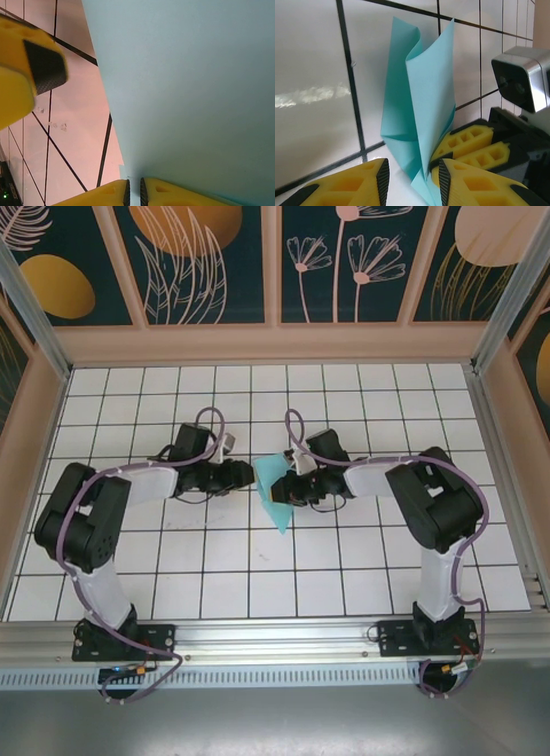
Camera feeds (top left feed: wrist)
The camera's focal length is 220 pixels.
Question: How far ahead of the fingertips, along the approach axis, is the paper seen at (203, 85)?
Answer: 6 millimeters.

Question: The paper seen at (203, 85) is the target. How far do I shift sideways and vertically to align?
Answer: Right 24 millimeters and up 45 millimeters.

